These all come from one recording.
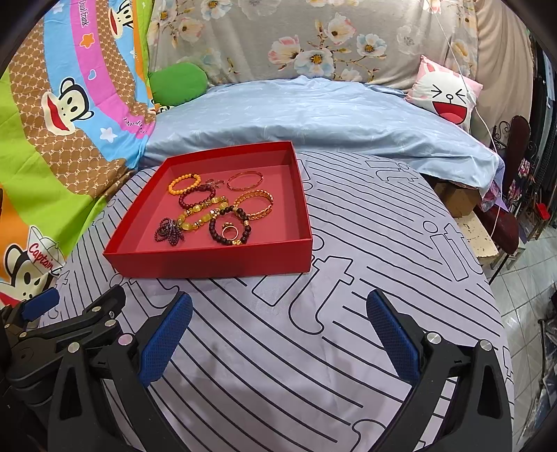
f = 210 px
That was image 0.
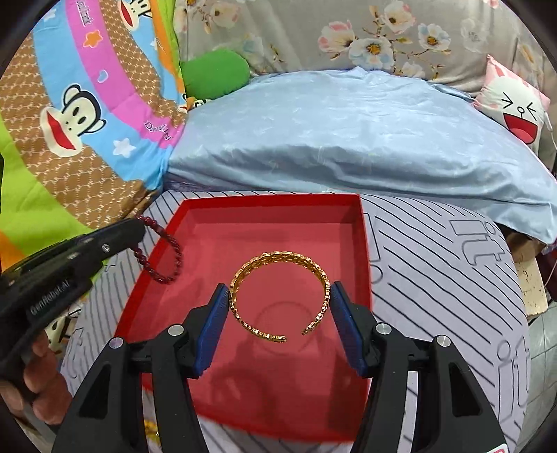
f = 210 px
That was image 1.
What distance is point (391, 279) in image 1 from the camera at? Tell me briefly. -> About 0.206 m.
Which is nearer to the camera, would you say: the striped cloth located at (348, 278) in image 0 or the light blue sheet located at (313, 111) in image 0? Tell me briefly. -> It's the striped cloth.
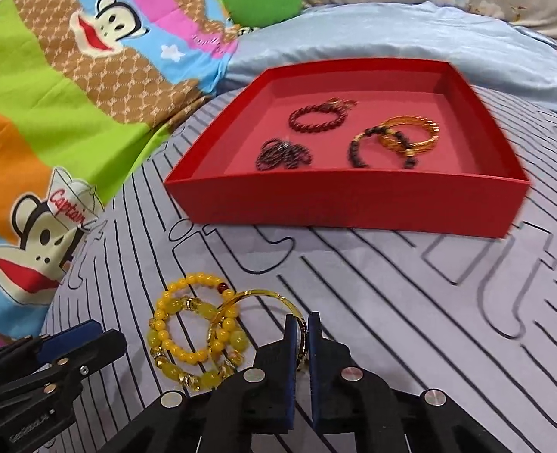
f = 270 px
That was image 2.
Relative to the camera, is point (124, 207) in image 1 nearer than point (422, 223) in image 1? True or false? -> false
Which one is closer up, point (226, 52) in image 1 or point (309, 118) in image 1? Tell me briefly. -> That's point (309, 118) in image 1.
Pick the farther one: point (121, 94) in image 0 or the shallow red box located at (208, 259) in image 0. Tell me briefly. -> point (121, 94) in image 0
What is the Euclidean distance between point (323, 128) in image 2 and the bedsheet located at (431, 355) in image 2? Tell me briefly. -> That's roughly 0.225 m.
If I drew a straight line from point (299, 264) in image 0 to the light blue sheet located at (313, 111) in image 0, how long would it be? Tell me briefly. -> It comes to 0.513 m.
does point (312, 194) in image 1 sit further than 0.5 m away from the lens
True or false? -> false
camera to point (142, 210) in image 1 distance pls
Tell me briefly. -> Close to 0.405 m.
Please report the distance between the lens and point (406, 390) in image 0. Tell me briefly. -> Somewhere near 0.125 m.
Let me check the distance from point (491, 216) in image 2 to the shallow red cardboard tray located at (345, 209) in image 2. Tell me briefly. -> ~0.090 m
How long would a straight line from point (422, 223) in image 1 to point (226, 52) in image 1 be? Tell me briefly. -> Just about 1.117 m.
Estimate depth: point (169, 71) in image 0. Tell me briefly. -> Depth: 0.785 m.
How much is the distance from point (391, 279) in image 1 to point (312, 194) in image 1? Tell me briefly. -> About 0.130 m, straight-line.
